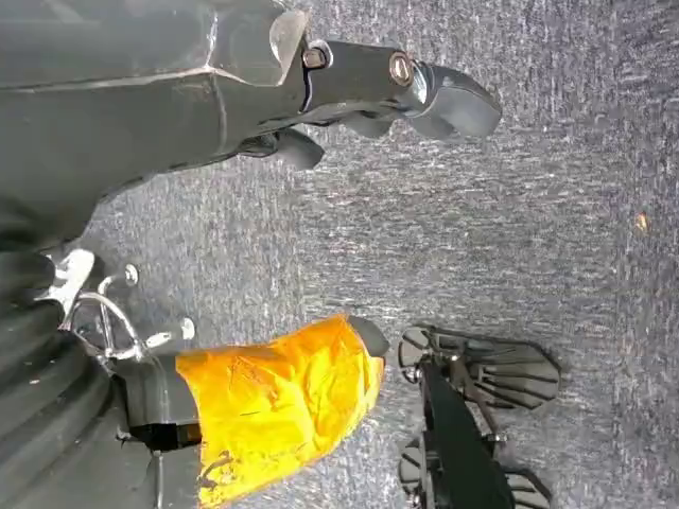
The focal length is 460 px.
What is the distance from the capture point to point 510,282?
0.582 m

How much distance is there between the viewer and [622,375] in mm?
523

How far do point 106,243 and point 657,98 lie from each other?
40.75 inches

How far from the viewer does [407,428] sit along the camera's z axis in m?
0.713

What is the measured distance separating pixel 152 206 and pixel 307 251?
1.215ft

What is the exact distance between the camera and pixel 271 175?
76.3 cm

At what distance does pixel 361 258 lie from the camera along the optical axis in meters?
0.700

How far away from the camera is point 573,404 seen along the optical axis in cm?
56.2

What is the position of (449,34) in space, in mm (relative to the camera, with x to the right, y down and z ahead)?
(142, -283, 579)

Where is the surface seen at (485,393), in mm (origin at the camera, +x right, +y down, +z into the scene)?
(198, 190, 600)

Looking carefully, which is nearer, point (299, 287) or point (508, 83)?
point (508, 83)

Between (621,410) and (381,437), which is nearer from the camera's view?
(621,410)

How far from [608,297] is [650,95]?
231 mm

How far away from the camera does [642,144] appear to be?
478mm

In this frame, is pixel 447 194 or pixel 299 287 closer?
pixel 447 194

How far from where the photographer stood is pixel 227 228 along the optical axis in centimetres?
83.5

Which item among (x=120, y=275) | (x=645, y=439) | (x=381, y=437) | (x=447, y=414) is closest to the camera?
(x=447, y=414)

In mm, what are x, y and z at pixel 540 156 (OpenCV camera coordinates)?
(246, -120, 539)

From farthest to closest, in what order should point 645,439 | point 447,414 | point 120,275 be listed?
point 120,275, point 645,439, point 447,414

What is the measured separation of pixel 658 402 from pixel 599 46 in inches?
16.59

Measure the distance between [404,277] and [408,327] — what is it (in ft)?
0.252

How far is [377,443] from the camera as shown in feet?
2.468

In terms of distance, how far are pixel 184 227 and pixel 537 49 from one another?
2.203ft
